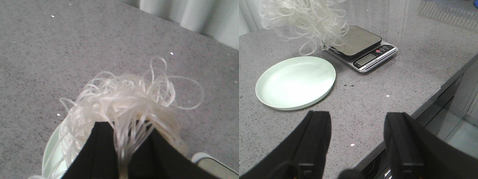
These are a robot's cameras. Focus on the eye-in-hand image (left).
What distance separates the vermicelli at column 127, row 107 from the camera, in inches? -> 4.7 in.
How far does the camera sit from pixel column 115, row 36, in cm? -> 49.0 cm.
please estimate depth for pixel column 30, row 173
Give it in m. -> 0.310 m.
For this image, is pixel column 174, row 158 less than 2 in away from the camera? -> No.
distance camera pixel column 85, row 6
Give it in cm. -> 56.3 cm.
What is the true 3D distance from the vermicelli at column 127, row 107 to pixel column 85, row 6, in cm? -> 52.3 cm.
